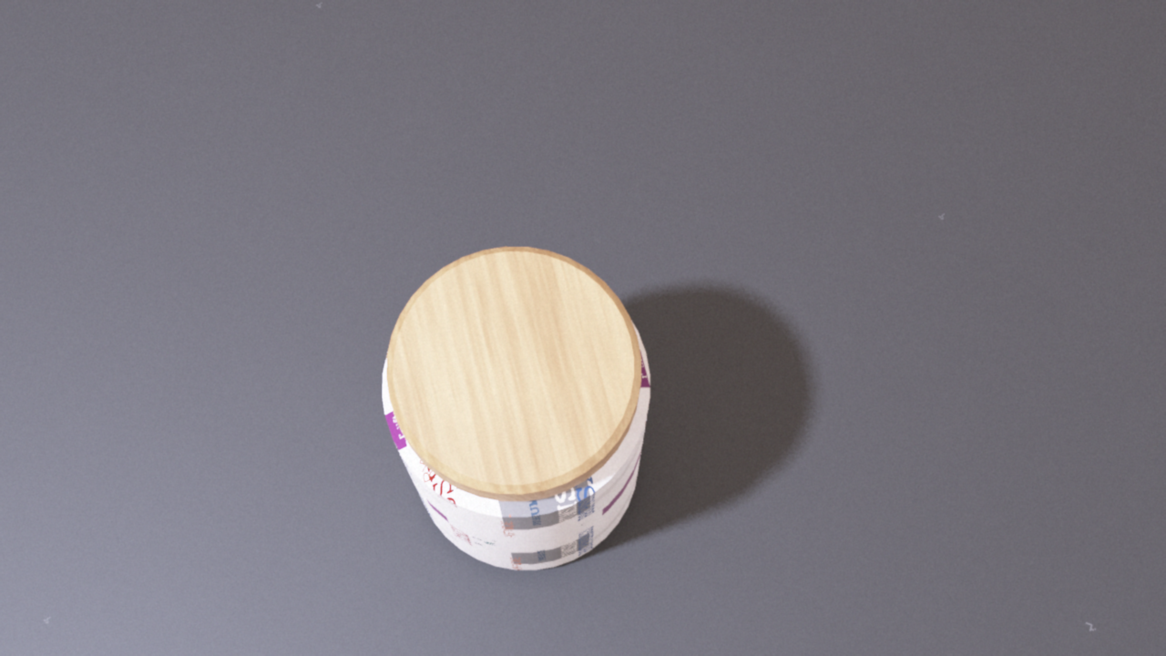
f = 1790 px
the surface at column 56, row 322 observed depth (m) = 0.59
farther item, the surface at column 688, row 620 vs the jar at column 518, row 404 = surface at column 688, row 620
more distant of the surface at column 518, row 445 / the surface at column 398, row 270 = surface at column 398, row 270
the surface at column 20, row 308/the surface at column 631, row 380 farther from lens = surface at column 20, row 308
